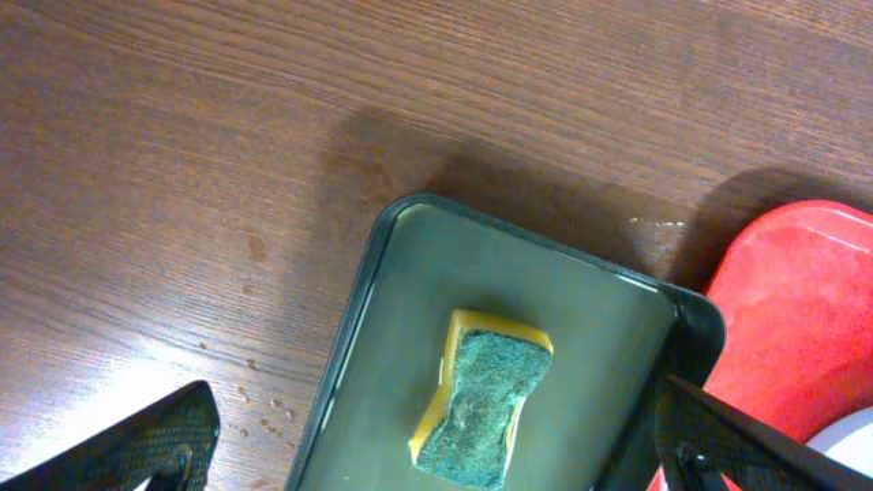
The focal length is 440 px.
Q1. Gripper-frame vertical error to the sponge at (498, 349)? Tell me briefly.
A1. You'd move 3.2in down.

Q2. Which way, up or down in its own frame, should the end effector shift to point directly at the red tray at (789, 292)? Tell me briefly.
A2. The gripper should go down.

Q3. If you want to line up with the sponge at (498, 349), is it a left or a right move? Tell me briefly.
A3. Right for the sponge at (498, 349).

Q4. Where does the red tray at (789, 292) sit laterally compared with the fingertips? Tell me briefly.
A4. Something like 8.2in right.

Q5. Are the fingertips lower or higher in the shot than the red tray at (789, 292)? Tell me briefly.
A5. In the shot, the fingertips appear lower than the red tray at (789, 292).

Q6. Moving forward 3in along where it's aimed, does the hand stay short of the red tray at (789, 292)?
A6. Yes

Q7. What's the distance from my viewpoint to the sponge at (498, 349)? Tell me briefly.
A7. 9.2in, roughly.

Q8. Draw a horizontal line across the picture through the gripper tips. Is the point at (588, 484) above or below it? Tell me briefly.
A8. In the picture, the point at (588, 484) is below the gripper tips.

